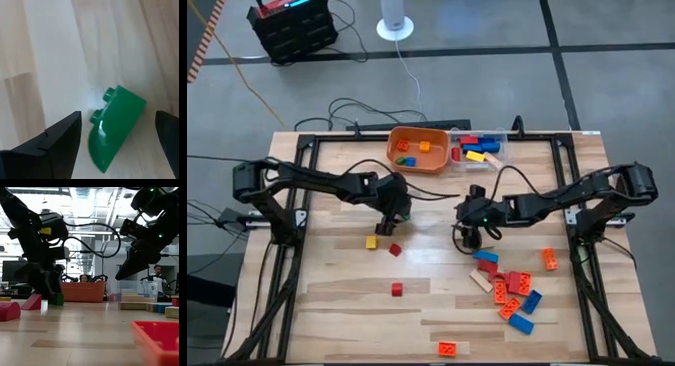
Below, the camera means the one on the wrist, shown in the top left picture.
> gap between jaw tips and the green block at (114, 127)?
The gap from the gripper tips to the green block at (114, 127) is around 0.011 m.
